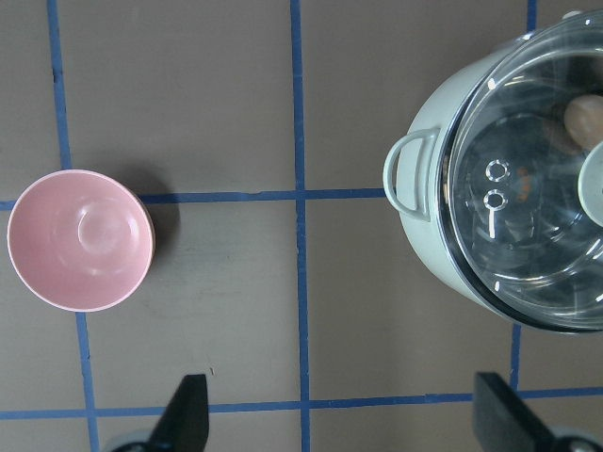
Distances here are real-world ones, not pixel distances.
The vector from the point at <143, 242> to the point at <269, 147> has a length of 161 mm.
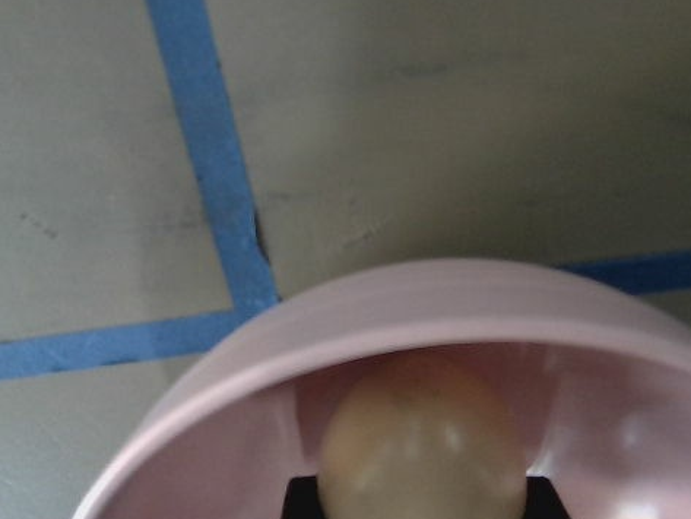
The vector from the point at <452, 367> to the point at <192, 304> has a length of 56 mm.
